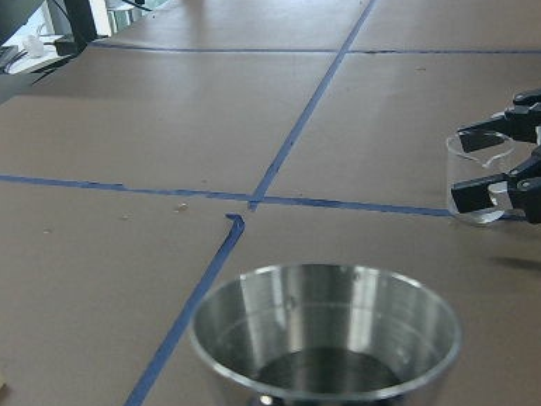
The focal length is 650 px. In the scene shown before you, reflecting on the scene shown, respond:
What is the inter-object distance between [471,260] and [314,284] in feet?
0.93

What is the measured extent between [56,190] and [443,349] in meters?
0.49

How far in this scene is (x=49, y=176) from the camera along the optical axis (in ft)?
2.12

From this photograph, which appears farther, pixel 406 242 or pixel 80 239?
pixel 80 239

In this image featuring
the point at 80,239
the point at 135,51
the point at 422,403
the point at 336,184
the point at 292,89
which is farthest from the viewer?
the point at 135,51

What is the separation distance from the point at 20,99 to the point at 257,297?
2.366 ft

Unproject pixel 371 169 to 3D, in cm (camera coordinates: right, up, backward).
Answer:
(9.3, 3.1, -60.2)

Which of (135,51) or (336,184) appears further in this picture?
(135,51)

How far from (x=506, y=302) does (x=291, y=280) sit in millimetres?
258

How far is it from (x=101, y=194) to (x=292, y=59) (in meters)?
0.39

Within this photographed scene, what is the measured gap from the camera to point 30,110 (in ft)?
2.64

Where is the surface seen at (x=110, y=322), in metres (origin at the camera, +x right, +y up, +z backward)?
(-0.109, -0.081, -0.446)

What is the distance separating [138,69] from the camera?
90.4 cm

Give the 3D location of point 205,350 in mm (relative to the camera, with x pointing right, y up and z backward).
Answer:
(-19, -43, -193)

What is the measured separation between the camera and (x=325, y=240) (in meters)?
0.51

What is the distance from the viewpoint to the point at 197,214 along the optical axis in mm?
560

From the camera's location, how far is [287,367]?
0.694 ft

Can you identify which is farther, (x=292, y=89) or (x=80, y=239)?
(x=292, y=89)

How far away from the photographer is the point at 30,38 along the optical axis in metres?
1.32

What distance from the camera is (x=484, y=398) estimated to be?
36.3 cm

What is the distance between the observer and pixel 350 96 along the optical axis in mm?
757

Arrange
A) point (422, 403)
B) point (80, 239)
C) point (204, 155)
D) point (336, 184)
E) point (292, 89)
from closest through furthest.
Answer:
1. point (422, 403)
2. point (80, 239)
3. point (336, 184)
4. point (204, 155)
5. point (292, 89)

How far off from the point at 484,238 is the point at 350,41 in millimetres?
513
